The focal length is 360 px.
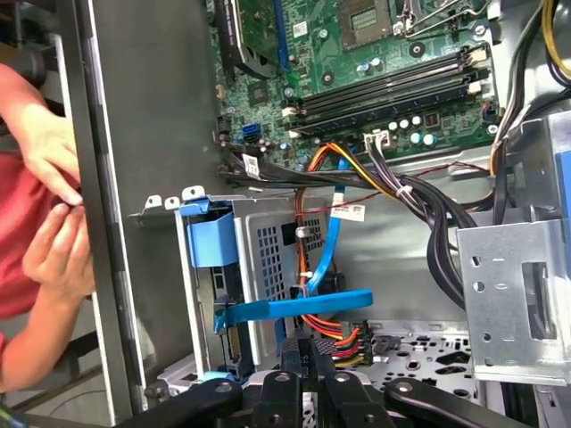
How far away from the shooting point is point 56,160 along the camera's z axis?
0.454 meters

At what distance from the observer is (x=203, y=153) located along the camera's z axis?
33.6cm

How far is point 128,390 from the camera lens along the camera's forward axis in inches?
8.91

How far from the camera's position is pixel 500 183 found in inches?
7.84

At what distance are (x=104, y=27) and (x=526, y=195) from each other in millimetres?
281

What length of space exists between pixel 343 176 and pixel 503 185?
0.331 ft

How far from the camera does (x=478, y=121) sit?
260mm

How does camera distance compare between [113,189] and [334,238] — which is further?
[334,238]

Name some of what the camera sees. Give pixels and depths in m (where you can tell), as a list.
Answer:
- flat blue data cable (295, 308)
- blue bracket (210, 242): 0.206 m

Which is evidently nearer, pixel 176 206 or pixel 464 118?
pixel 176 206

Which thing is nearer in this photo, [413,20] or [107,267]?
[107,267]

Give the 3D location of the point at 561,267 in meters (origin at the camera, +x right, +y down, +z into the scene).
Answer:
(0.100, 0.018, 0.125)

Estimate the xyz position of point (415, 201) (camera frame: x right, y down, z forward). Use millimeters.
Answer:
(86, -11, 229)

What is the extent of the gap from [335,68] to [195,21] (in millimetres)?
155

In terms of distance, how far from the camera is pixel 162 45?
11.78 inches

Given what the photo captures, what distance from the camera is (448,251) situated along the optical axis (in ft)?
0.622

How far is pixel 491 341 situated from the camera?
0.450 ft

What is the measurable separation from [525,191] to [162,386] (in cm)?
24.5
